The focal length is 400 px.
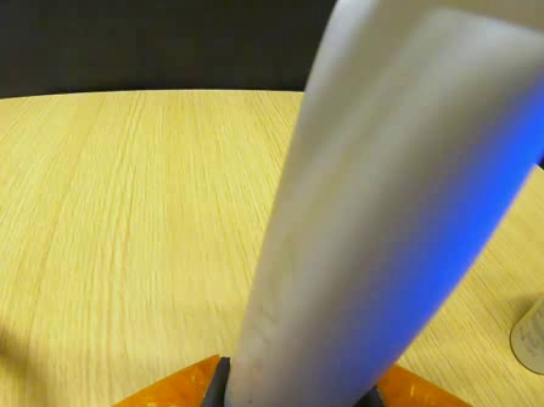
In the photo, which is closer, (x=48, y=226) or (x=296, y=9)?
(x=48, y=226)

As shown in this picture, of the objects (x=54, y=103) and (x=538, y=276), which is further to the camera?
(x=54, y=103)

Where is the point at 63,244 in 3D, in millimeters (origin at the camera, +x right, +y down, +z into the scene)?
(-111, 25, 184)

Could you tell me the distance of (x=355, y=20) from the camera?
0.060 metres

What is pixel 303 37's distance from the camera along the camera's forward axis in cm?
36.0

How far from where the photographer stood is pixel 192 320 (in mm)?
160

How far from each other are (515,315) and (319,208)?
177mm

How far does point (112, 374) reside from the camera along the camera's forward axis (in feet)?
0.429

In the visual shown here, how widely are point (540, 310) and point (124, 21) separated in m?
0.405

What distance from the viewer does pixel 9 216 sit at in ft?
0.638

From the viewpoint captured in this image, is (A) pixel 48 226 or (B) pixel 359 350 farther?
(A) pixel 48 226

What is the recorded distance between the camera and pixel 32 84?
1.062ft

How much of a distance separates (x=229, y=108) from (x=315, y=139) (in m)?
0.291

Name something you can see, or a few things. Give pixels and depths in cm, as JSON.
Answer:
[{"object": "worktop", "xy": [107, 181], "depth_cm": 23.3}, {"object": "white tube", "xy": [399, 193], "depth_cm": 5.7}]

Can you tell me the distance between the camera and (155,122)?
307 mm

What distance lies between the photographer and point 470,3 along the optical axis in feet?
0.140

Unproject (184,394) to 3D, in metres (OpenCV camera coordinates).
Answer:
(-0.028, 0.067, 0.105)

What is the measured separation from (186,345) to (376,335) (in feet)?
0.339
